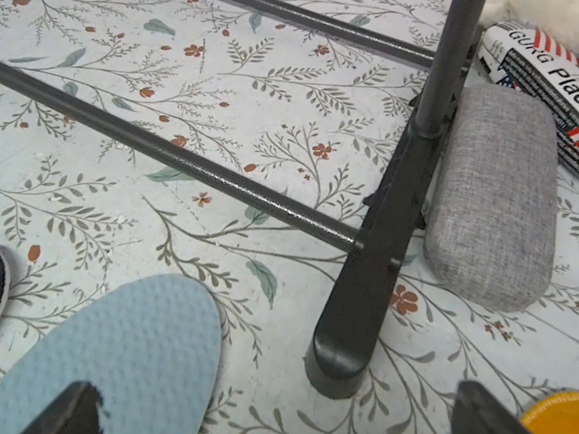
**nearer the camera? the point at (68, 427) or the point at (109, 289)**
The point at (68, 427).

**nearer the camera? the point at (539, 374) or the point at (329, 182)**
The point at (539, 374).

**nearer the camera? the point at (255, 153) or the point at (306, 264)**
The point at (306, 264).

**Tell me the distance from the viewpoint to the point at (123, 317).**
22.4 centimetres.

